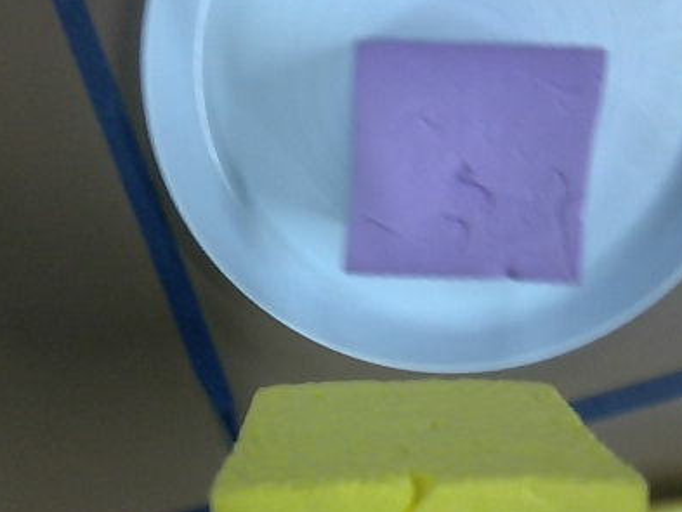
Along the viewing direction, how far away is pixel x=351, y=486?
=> 0.115 m.
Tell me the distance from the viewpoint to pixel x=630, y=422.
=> 0.282 m.
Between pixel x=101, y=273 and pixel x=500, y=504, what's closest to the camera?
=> Pixel x=500, y=504.
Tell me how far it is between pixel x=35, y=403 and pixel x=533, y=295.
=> 0.177 m.
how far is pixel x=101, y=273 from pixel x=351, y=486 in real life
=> 0.181 m.
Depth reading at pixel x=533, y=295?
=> 0.262 m.
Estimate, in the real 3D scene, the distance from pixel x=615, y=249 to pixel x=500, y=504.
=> 0.166 m.
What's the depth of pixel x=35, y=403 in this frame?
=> 0.286 m.
